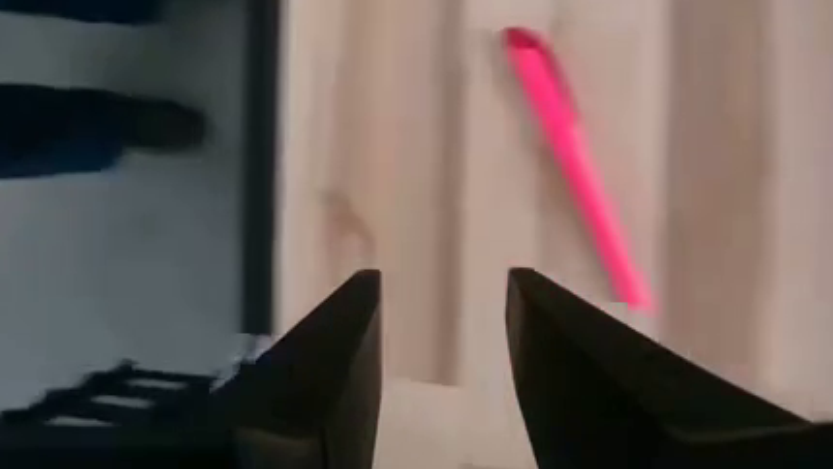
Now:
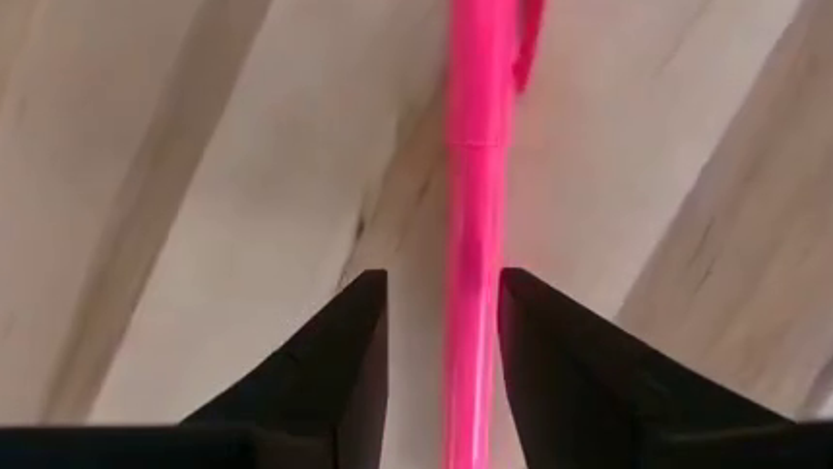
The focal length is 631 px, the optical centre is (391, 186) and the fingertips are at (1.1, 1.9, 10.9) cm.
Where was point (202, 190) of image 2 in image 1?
[490, 222]
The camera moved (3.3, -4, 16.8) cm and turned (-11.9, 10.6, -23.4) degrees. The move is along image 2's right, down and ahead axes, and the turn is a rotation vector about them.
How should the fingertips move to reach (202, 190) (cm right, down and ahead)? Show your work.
Same point in image 1: (490, 222)
Lens distortion: small
Corrected for the turn = (490, 222) rotated by (11.9, -10.6, 23.4) degrees = (380, 107)
Parallax in x = 380 - 202 = 178 px
Pixels from centre = 380 - 391 = -11 px
Depth = (focal length · move right - pixels from centre · move ahead) / parallax = (631 · 3.3 - (-11) · 16.8) / 178 = (2082.3 - (-184.8)) / 178 = 2267.1 / 178 = 12.7 cm
Right of the camera = (x - centre x) · depth / focal length = (202 - 391) · 12.7 / 631 = -3.8 cm
Down from the camera = (y - centre y) · depth / focal length = (190 - 186) · 12.7 / 631 = 0.1 cm
From the fingertips = (right, down, depth) - fingertips = (-3.8, 0.1, 12.7) - (1.1, 1.9, 10.9) = (-4.9, -1.8, 1.8) cm
Would the fingertips close on that exact spot? no
